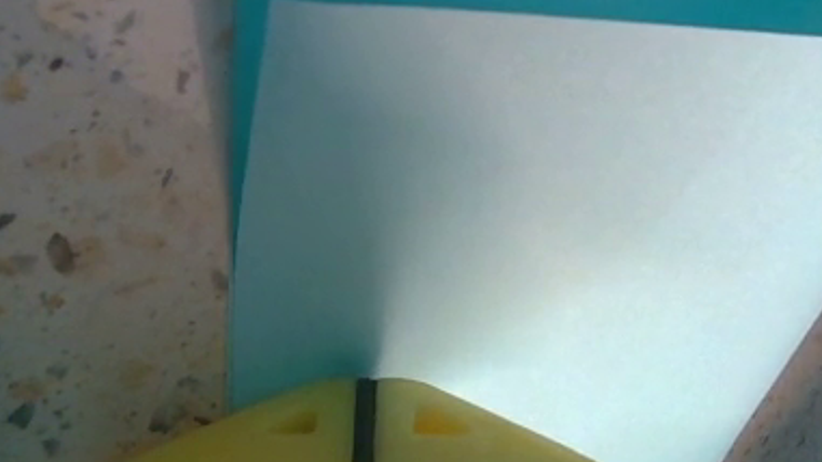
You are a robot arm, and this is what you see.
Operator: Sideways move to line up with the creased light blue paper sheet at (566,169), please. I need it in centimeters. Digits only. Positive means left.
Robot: -2.1
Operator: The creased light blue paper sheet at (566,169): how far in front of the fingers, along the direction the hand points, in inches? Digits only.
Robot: 0.3
